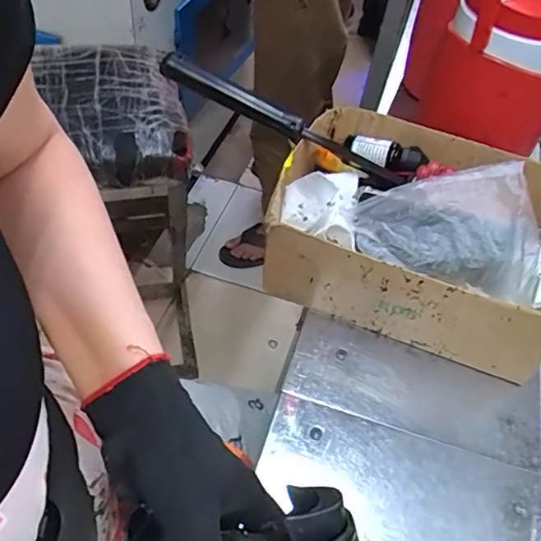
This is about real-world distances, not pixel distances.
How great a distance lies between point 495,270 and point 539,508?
19.4cm

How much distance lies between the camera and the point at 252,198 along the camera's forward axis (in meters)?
1.627

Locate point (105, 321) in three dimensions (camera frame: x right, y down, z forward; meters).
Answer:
(-0.092, 0.028, 0.298)

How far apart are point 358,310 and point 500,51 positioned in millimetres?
295

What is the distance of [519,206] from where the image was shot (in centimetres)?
45.8

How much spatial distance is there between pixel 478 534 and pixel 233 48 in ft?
3.586

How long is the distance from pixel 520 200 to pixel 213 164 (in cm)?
130.7

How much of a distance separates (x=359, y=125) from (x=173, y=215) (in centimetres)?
41.4

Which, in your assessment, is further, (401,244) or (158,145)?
(158,145)

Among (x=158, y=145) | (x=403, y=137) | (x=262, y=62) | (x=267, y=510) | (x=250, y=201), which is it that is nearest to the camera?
(x=267, y=510)

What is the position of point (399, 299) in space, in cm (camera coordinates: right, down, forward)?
(11.1, 2.5, 46.2)

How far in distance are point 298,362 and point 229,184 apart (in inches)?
48.55

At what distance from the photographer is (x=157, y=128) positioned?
0.754 m

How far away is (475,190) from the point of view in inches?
18.07

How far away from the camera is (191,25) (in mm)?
1292

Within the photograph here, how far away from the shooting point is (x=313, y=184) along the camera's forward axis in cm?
49.0

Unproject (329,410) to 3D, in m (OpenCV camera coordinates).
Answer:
(0.051, 0.123, 0.469)

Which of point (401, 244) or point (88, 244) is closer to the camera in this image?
point (88, 244)

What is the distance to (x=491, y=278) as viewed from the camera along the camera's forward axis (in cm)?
46.8

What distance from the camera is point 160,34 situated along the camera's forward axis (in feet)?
3.450

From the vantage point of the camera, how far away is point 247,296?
140.8cm

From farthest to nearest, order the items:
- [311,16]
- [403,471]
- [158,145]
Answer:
[311,16]
[158,145]
[403,471]
